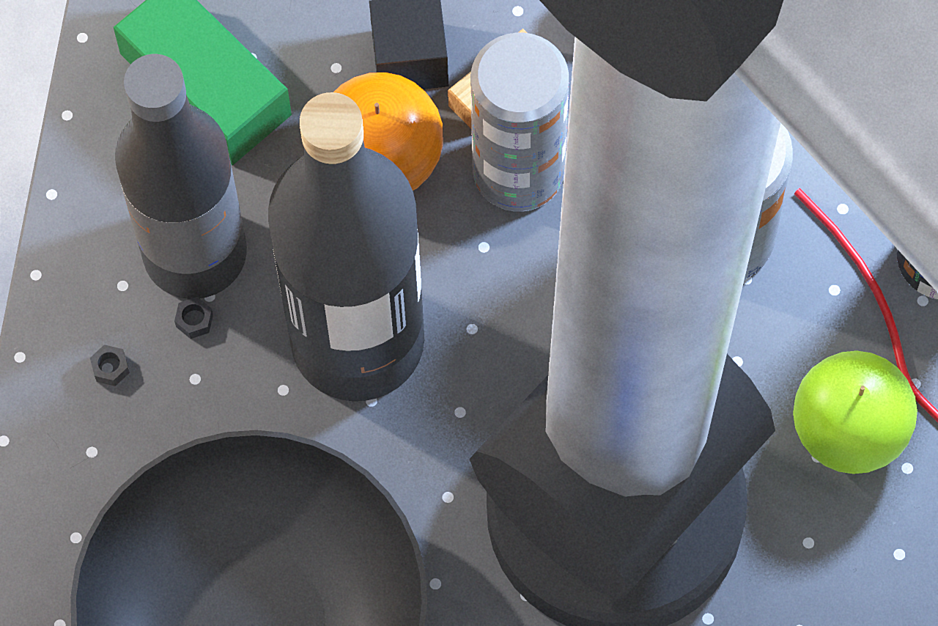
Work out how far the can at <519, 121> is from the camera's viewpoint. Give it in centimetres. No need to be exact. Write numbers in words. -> One hundred seventy-three centimetres
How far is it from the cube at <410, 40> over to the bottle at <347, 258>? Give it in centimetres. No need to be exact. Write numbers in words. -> Twenty-six centimetres
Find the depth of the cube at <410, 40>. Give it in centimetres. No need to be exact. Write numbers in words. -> One hundred eighty-five centimetres
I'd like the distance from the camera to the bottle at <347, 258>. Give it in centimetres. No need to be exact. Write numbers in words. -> One hundred sixty-three centimetres
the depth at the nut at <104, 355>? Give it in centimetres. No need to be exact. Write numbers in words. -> One hundred eighty-two centimetres
